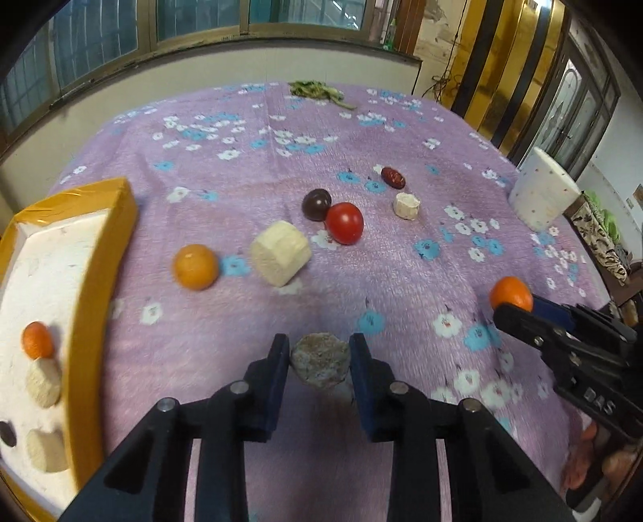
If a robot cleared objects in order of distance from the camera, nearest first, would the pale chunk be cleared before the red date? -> yes
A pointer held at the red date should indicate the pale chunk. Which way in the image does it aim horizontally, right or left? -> left
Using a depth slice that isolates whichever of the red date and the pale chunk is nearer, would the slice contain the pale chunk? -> yes
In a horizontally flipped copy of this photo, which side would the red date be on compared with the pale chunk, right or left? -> left
